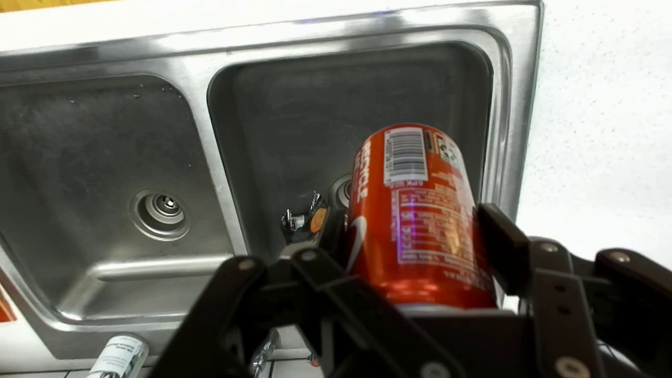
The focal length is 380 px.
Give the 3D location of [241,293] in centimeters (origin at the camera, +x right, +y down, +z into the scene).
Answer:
(-2.6, 2.9, 10.4)

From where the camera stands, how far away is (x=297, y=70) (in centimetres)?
58.1

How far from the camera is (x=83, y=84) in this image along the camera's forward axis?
59.8cm

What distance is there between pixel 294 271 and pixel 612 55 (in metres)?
0.500

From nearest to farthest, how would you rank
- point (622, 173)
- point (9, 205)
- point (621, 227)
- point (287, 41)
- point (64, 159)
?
point (287, 41), point (622, 173), point (621, 227), point (9, 205), point (64, 159)

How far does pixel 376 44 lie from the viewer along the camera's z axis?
1.472 ft

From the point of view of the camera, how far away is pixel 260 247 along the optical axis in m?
0.655

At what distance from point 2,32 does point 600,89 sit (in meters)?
0.712

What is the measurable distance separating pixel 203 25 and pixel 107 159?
0.368m

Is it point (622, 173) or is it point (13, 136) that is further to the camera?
point (13, 136)

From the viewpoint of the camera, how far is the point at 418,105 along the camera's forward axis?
608 millimetres

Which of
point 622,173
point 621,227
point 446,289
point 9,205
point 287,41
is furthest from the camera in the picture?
point 9,205

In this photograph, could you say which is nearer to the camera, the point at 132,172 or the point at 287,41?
the point at 287,41

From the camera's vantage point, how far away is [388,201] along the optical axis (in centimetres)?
14.2

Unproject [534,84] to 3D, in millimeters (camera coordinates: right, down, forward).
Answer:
(236, -122, 464)

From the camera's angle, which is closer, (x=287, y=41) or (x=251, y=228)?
(x=287, y=41)

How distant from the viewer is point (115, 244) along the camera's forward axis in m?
0.756

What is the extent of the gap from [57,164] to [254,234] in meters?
0.371

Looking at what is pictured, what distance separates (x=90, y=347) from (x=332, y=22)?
72.5 cm

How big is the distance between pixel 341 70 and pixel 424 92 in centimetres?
13.3

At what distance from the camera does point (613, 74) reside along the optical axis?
0.457 m

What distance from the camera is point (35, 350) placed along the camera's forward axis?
724mm

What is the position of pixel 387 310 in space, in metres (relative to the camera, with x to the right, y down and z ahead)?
(0.011, 0.028, 0.087)
